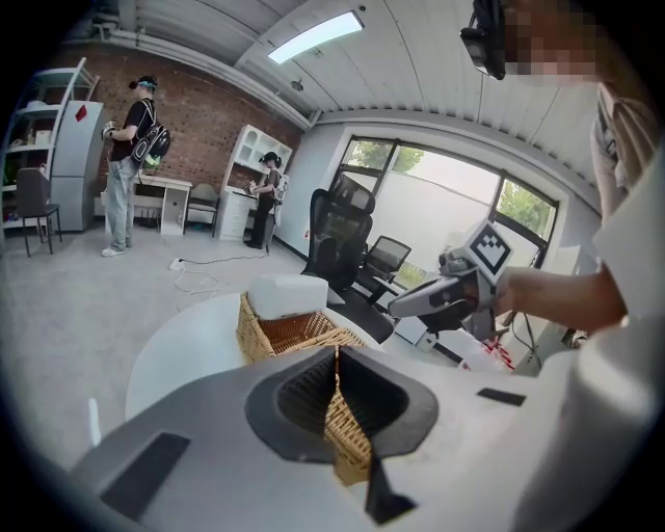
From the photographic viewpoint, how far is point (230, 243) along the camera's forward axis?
2.155 m

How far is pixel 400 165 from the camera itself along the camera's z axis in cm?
208.6

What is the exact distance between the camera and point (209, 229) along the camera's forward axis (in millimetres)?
2301

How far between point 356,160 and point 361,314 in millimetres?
2705

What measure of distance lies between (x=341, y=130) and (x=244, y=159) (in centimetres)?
174.5

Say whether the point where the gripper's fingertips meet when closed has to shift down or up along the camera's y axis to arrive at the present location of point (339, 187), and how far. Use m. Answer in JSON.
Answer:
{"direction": "up", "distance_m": 0.497}

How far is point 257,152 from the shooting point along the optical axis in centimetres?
214.9

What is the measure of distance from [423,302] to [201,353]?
1.117 feet

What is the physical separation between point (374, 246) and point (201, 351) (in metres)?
2.033

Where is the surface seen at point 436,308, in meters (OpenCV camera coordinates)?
(0.135, 0.054, 0.180)

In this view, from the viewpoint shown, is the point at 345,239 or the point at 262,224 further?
the point at 262,224

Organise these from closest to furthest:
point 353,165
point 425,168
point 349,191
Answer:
point 349,191, point 425,168, point 353,165

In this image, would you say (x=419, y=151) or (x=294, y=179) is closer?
(x=419, y=151)

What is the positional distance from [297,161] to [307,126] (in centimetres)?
74.7

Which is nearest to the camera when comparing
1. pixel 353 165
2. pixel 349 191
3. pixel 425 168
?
pixel 349 191

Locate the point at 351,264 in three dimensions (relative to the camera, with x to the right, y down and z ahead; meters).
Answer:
(0.127, -0.019, 1.089)

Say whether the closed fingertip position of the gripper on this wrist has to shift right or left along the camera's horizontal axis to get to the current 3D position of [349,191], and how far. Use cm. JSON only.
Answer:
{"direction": "right", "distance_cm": 8.6}

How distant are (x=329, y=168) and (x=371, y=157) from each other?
0.748m

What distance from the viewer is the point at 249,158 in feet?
6.932

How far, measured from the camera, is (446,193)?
5.836 ft

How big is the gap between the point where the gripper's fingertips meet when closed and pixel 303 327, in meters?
0.200

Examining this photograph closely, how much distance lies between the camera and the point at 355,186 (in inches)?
34.33

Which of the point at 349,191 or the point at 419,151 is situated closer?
the point at 349,191

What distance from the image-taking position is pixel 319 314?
0.275 metres

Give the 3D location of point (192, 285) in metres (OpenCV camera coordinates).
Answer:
(-1.222, 0.157, 1.088)

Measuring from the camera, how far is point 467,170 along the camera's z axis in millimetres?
1580

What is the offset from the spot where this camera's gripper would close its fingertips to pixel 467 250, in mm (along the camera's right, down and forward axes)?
(160, -74, 52)
